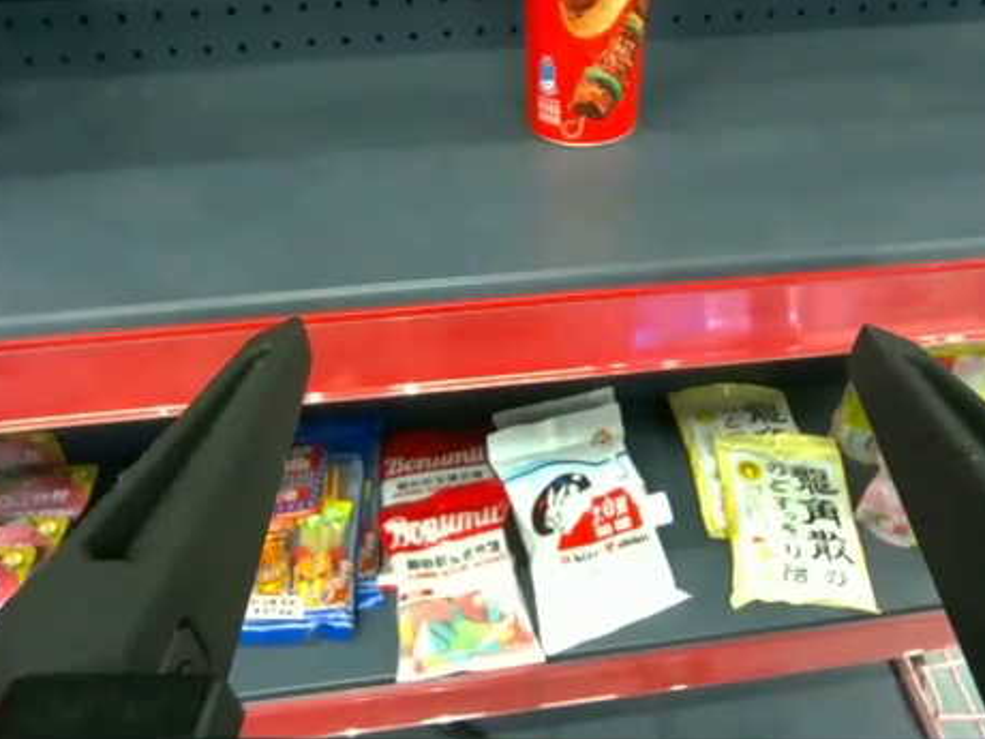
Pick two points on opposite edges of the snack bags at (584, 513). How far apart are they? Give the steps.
True size ≈ 12.4 cm
Edges: (524, 536), (645, 492)
Size in pixels = √((645 − 524)² + (536 − 492)²) = 129 px
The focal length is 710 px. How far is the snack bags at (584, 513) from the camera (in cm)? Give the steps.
Distance from the camera = focal length × true size ÷ size in pixels = 710 × 12.4 ÷ 129 = 68.2 cm
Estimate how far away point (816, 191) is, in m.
0.373
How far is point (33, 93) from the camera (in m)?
0.498
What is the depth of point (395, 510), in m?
0.680
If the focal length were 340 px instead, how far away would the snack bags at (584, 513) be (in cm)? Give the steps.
Distance from the camera = focal length × true size ÷ size in pixels = 340 × 12.4 ÷ 129 = 32.7 cm
